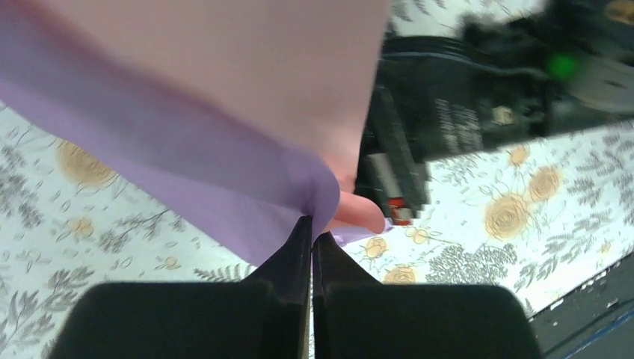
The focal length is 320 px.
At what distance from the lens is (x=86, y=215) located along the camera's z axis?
8.99 inches

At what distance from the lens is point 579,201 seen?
27.8cm

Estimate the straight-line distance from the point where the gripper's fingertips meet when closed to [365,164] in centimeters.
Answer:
4.1

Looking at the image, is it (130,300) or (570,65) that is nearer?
(130,300)

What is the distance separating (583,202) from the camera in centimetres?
27.8

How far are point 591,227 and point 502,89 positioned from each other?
0.243m

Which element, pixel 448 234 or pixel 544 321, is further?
pixel 544 321

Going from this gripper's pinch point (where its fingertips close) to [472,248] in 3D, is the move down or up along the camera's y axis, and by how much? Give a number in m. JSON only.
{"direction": "down", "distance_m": 0.038}

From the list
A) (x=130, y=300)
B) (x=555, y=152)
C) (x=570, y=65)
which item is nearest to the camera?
(x=130, y=300)

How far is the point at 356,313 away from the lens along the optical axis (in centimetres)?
3.2

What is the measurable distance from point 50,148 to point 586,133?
40.6cm

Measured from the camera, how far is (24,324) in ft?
0.793

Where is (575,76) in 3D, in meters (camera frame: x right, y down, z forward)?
(0.097, -0.040, 0.120)

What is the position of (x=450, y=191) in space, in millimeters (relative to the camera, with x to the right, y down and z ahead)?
(107, 7, 261)

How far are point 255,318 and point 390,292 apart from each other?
0.014 meters

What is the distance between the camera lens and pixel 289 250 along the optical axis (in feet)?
0.335

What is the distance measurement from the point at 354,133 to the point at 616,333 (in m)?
0.361

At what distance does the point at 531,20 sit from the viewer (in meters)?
0.131

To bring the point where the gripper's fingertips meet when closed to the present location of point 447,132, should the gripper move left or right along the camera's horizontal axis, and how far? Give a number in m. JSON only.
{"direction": "right", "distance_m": 0.061}

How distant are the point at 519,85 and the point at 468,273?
200 millimetres

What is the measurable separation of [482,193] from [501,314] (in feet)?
0.855

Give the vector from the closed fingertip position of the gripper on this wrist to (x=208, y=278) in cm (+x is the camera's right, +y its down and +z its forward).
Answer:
(-8.5, 5.6, 10.2)

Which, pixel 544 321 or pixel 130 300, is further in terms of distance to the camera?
pixel 544 321

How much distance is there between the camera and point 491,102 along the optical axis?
134mm

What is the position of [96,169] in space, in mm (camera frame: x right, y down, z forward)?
(-155, -10, 222)

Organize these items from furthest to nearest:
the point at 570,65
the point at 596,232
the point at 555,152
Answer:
the point at 596,232 > the point at 555,152 > the point at 570,65

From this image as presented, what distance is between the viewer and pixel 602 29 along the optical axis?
4.48 inches
